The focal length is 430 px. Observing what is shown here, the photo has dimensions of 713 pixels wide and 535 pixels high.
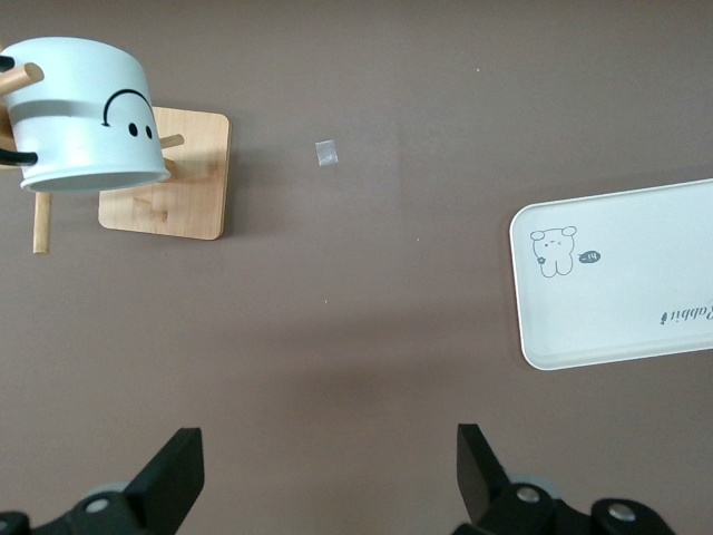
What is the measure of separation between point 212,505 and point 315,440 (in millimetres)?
176

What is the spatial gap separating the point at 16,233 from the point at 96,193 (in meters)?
0.123

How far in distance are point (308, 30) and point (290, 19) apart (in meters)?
0.026

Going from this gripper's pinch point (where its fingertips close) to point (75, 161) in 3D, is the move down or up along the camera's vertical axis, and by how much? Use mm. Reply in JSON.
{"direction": "up", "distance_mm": 135}

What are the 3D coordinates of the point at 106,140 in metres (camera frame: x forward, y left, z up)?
(0.287, 0.170, 0.088)

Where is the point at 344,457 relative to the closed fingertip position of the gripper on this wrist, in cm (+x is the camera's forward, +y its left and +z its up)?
(42.5, 1.0, -19.2)

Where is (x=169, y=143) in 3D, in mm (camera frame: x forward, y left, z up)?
(389, 172, 117)

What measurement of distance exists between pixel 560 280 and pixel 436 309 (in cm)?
16.6

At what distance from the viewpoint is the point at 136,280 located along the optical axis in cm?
57.1

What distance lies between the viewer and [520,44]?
53.3 centimetres

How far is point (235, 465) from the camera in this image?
0.594 metres

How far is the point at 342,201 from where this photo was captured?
0.556 m

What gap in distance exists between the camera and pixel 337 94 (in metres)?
0.542

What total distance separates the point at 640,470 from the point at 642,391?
111mm

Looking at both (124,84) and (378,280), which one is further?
(378,280)

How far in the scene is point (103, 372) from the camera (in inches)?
23.01

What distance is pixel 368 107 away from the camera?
54.3 centimetres

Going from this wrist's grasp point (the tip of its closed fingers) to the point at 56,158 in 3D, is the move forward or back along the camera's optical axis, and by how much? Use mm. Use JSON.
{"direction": "forward", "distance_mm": 114}

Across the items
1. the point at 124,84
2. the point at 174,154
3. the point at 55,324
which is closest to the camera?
the point at 124,84

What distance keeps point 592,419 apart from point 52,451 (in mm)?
743

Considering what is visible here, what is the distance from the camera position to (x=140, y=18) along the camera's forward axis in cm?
53.8

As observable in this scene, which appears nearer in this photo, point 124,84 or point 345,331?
point 124,84

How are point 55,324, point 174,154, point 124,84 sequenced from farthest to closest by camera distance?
1. point 55,324
2. point 174,154
3. point 124,84

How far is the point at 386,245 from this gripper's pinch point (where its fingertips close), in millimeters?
410

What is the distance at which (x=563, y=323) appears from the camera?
1.848ft

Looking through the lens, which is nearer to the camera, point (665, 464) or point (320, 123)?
point (320, 123)

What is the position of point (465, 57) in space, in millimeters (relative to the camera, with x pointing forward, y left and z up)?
(535, -131, 268)
